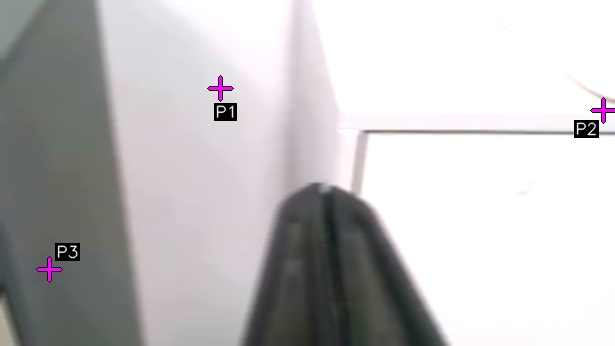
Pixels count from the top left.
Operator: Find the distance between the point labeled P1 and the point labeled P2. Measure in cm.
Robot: 35.9cm.
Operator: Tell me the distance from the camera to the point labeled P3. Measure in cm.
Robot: 44.6cm.
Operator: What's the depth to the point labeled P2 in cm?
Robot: 35.3cm.
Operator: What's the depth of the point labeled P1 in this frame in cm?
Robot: 62.2cm.
